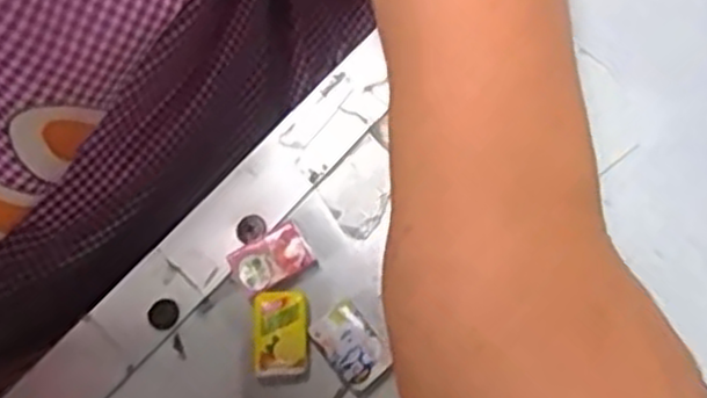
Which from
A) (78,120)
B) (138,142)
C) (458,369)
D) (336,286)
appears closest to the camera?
(458,369)

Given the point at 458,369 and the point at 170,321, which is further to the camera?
the point at 170,321

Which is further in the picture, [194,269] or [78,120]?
[194,269]

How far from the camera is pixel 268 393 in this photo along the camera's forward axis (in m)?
0.277

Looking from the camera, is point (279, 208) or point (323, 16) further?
point (323, 16)

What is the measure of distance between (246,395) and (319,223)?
0.059 m

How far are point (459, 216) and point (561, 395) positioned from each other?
0.154 ft

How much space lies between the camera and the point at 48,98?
220 mm

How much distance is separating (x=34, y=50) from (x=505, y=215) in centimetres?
12.1

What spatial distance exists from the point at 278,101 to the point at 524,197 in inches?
6.38

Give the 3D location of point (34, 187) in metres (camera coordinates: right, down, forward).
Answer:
(-0.088, -0.004, 0.242)

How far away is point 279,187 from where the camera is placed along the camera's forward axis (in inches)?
11.48

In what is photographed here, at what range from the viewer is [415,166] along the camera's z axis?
21.8 cm

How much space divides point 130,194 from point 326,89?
3.43 inches

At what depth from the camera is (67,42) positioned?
0.699 feet

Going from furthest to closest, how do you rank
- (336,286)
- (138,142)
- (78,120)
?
1. (138,142)
2. (336,286)
3. (78,120)

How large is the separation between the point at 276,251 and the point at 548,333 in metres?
0.115

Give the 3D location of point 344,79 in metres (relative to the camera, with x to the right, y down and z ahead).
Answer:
(-0.003, -0.042, 0.298)

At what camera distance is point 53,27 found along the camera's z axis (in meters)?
0.209

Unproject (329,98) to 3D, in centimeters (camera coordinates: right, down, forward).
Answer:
(-0.8, -3.6, 29.7)

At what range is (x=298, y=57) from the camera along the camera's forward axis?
341mm

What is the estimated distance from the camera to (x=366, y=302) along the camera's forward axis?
277 millimetres

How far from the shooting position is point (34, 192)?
243 mm
